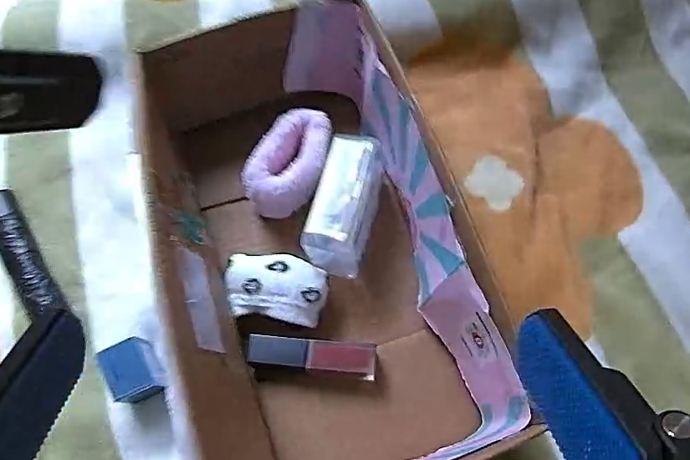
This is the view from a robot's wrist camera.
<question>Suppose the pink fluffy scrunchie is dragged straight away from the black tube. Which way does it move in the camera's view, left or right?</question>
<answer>right</answer>
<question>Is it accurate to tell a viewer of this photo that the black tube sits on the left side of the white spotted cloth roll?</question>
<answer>yes</answer>
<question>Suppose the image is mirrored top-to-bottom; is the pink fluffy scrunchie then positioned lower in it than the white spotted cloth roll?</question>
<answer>yes</answer>
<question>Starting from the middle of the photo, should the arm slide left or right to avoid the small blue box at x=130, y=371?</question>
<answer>right</answer>
